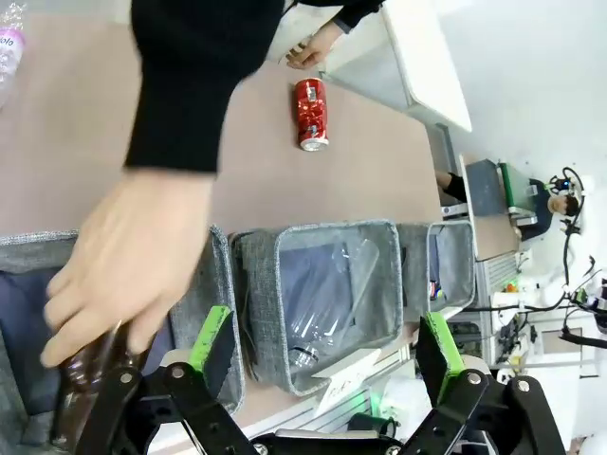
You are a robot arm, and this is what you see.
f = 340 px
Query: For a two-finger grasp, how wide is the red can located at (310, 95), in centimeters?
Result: 5.1 cm
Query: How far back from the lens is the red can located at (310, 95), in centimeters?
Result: 58.5 cm
